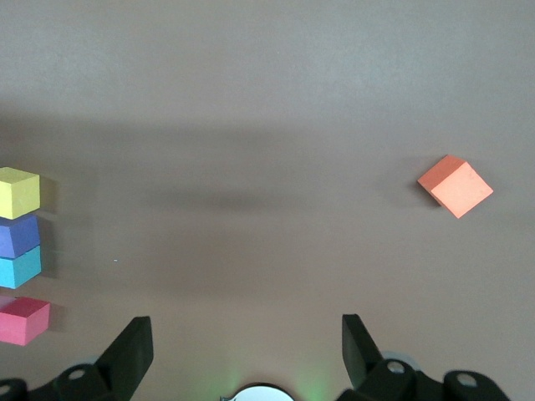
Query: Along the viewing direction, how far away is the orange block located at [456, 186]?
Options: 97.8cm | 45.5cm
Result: 45.5cm
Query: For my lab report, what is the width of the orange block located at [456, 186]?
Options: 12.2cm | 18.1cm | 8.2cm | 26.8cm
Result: 8.2cm
